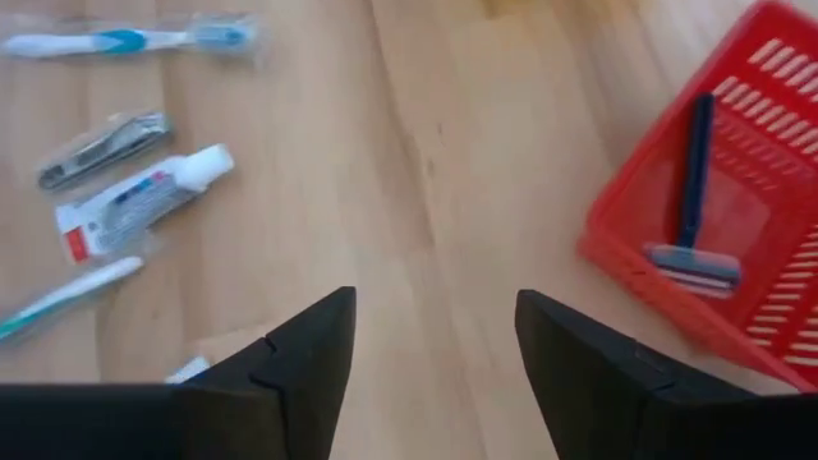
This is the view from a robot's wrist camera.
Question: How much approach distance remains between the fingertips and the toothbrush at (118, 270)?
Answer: Looks like 10.1 cm.

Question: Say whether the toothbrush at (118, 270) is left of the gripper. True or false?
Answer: true

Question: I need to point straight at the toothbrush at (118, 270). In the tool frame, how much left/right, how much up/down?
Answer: Go 16.3 cm left and 4.0 cm down.

